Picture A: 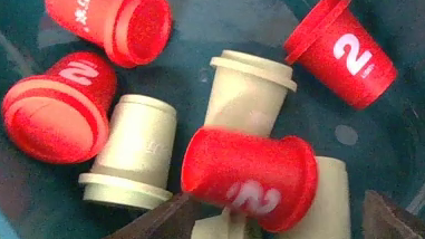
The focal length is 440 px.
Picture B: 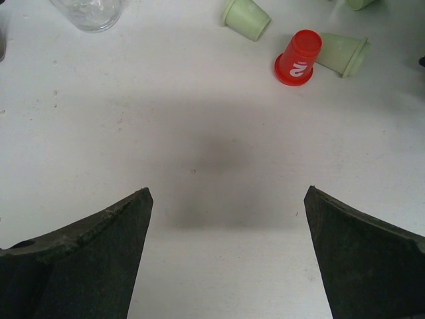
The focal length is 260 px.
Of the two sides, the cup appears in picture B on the right.
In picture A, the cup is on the left.
